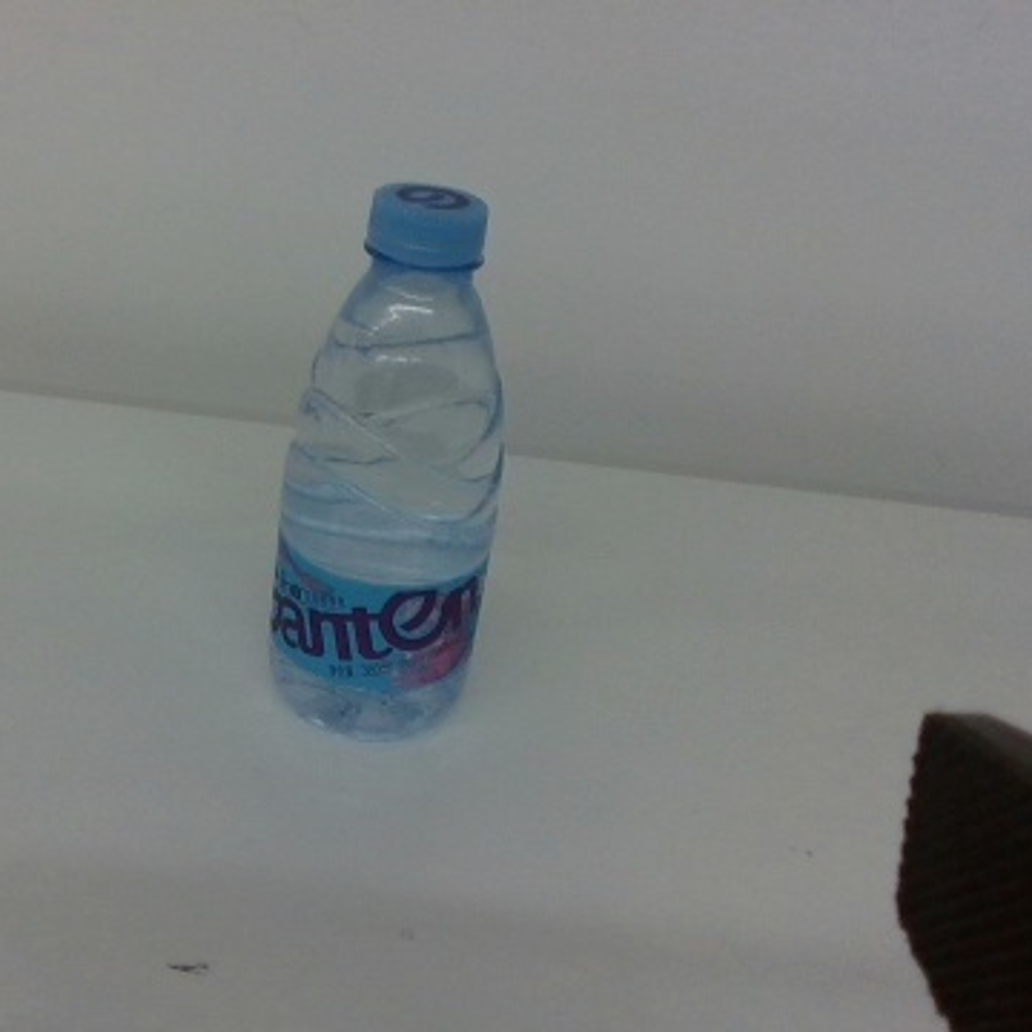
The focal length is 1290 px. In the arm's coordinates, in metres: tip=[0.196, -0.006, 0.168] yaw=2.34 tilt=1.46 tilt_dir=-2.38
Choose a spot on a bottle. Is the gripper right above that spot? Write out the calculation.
Bottle: pixel (394, 468)
Where the gripper would land: below the picture
Gap right in the picture ≈ 0.011 m
Gap up in the picture ≈ 0.224 m
Picture right, in the arm's axes = (cos(yaw), sin(yaw)) = (cos(2.34), sin(2.34)) = (-0.696, 0.718)
Picture up, in the arm's axes = (-sin(yaw), cos(yaw)) = (-0.718, -0.696)
Move = gap right * picture right + gap up * picture up = 0.011 * (-0.696, 0.718) + 0.224 * (-0.718, -0.696) = (-0.168, -0.148) m
Target = tip + move = (0.196, -0.006) + (-0.168, -0.148) = (0.028, -0.154) m
Distance to move = sqrt((-0.168)^2 + (-0.148)^2) = 0.224 m
Lined up (within 0.02 m)? 0.224 >= 0.02, so no
